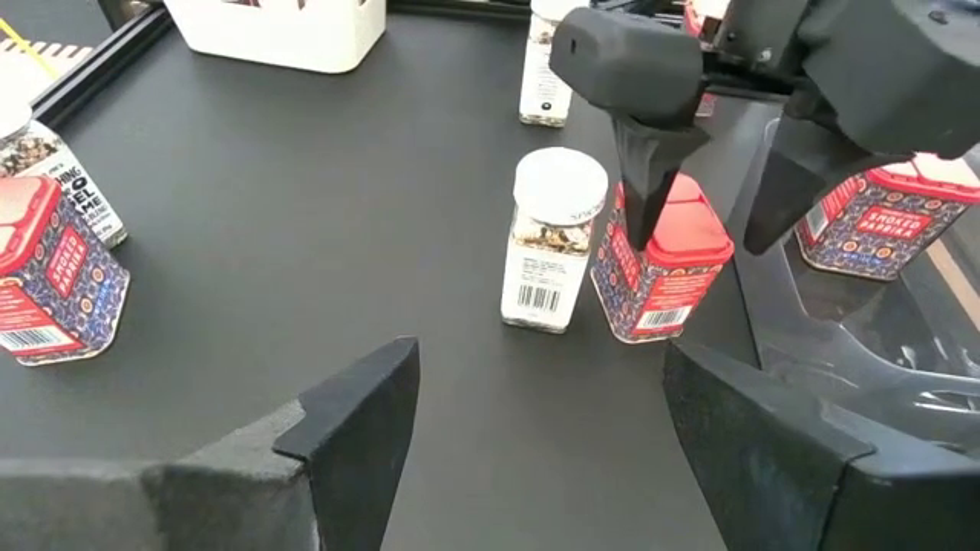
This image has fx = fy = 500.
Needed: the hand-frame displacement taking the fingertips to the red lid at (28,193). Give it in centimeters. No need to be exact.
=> 24 cm left / 1 cm up / 15 cm forward.
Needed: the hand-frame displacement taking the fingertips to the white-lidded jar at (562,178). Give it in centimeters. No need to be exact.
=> 2 cm right / 2 cm up / 15 cm forward.
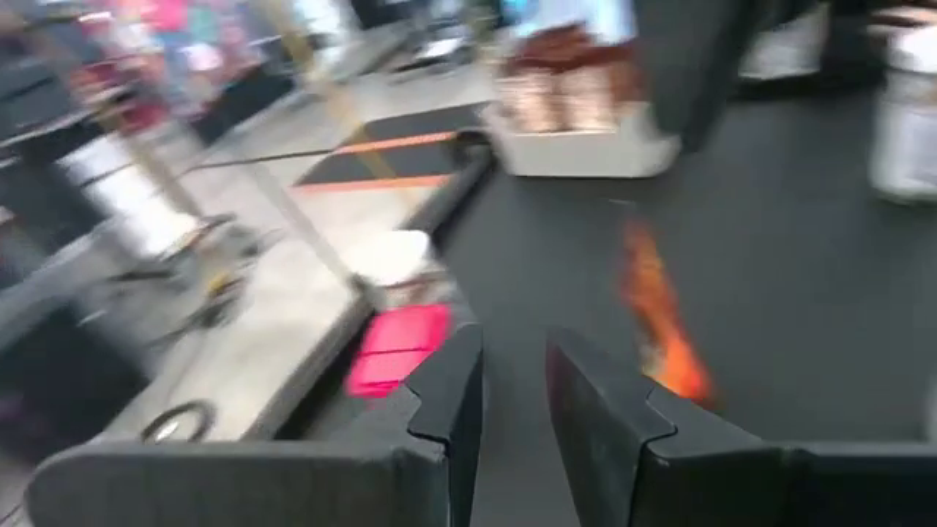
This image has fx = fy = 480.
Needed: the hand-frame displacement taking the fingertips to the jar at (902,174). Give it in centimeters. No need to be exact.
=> 29 cm right / 1 cm up / 23 cm forward.
